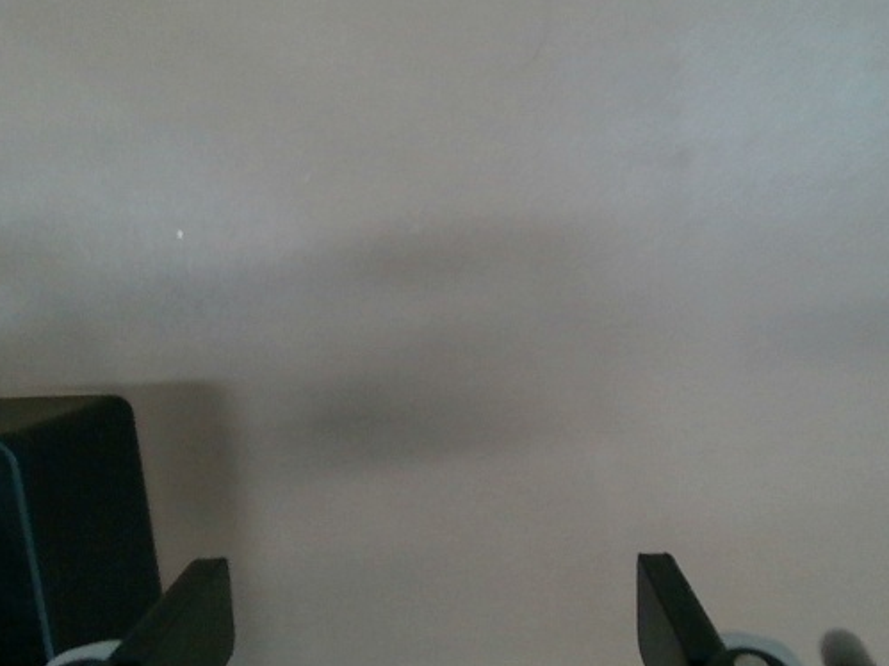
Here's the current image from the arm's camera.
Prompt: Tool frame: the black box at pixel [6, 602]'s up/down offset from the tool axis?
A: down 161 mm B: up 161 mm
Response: A

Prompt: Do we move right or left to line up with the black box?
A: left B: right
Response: A

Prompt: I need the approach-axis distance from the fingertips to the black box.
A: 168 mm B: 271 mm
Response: B

